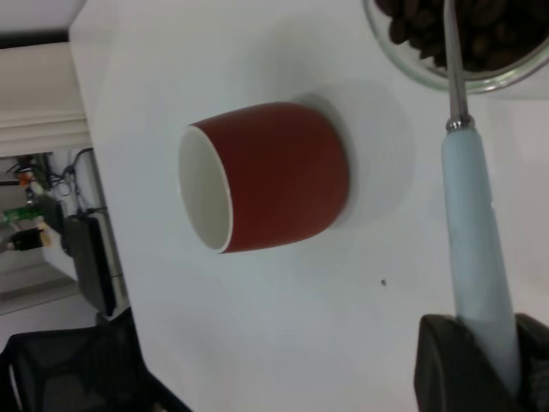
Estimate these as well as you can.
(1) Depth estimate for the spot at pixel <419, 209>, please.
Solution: 291 mm
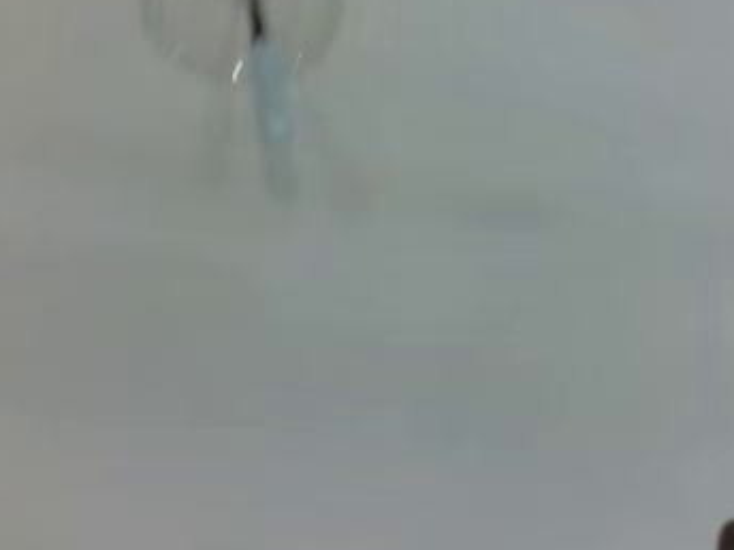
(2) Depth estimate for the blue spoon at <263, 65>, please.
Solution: 552 mm
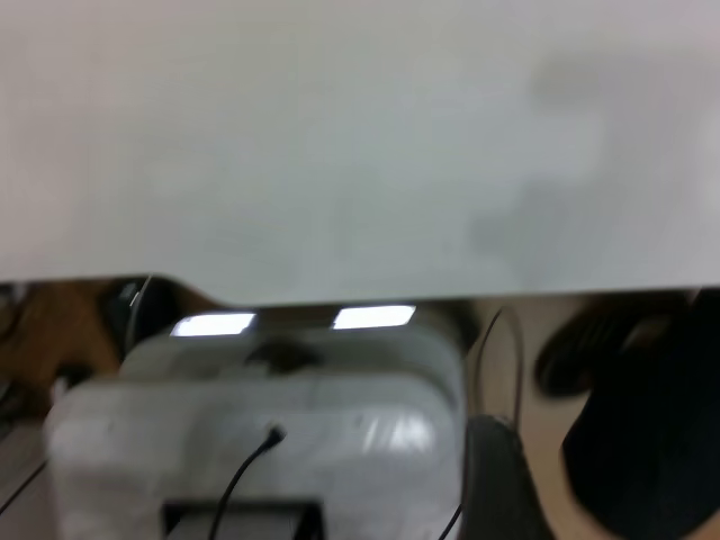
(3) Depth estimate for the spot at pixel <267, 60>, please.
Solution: 415 mm
